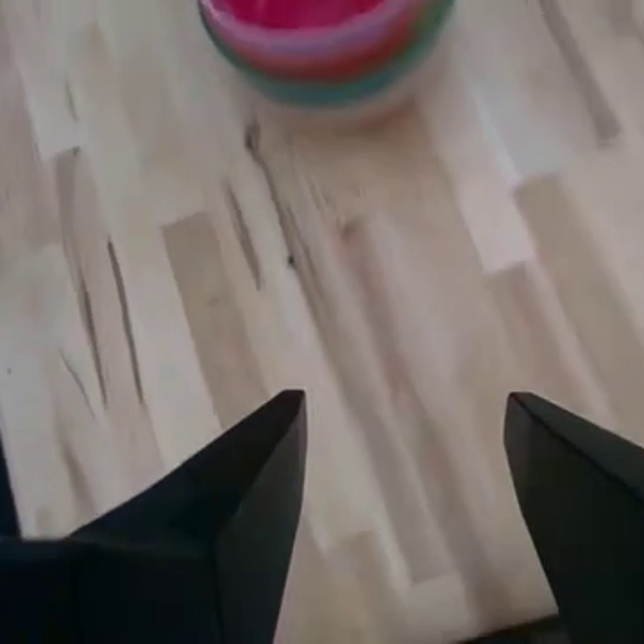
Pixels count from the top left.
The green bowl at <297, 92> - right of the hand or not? no
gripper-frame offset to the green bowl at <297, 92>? left by 4.6cm, then up by 6.4cm, then forward by 29.7cm
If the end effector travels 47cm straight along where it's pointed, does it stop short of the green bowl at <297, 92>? no
